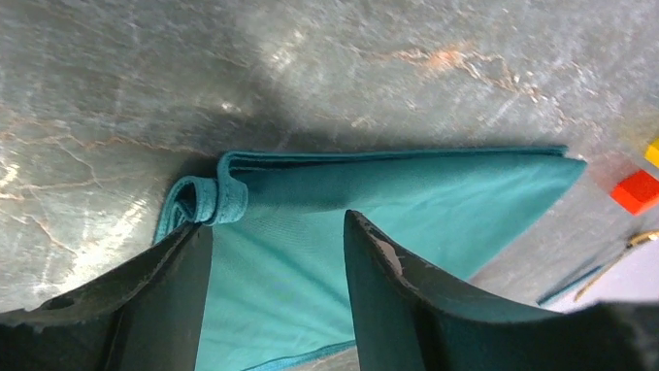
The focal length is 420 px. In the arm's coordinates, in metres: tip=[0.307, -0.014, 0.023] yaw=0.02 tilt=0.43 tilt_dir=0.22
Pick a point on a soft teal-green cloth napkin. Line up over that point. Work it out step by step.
Soft teal-green cloth napkin: at (453, 201)
Spot straight below the gripper: (268, 205)
Error right in the image ~ 0.102 m
Error up in the image ~ -0.048 m
Image right, in the arm's axes = (cos(yaw), sin(yaw)) = (cos(0.02), sin(0.02)) = (1.000, 0.020)
Image up, in the arm's axes = (-sin(yaw), cos(yaw)) = (-0.020, 1.000)
Move = error right * image right + error up * image up = 0.102 * (1.000, 0.020) + (-0.048) * (-0.020, 1.000) = (0.103, -0.046) m
Target = tip + move = (0.307, -0.014) + (0.103, -0.046) = (0.410, -0.060) m
Length of the move = sqrt(0.103**2 + (-0.046)**2) = 0.113 m
Lined up already (within 0.02 m)? 0.113 >= 0.02, so no
